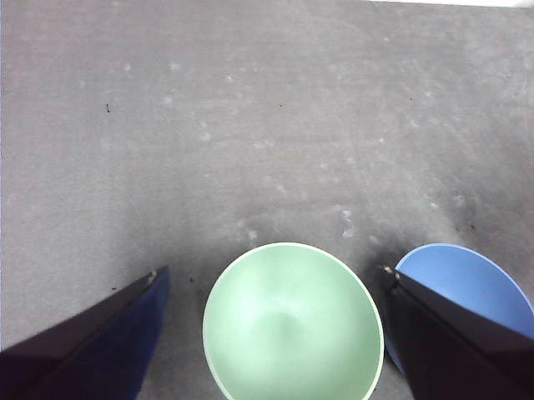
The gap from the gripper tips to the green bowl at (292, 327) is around 26 cm.
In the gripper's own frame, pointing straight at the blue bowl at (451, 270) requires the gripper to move down.
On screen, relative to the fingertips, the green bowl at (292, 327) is lower.
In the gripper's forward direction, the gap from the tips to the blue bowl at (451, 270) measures 24 cm.
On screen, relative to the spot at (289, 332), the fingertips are higher.
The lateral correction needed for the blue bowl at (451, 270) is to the right.
